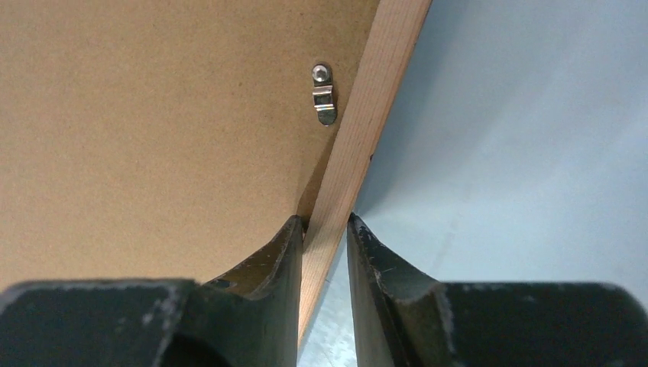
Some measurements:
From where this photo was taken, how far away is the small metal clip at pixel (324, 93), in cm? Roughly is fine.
13 cm

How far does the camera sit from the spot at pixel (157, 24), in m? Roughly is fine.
0.13 m

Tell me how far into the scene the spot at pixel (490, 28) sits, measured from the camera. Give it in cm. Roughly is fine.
11 cm

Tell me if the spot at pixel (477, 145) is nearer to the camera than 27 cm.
yes

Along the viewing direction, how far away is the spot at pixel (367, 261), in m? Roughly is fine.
0.09 m

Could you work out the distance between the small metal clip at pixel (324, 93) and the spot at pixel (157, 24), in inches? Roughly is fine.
3 in

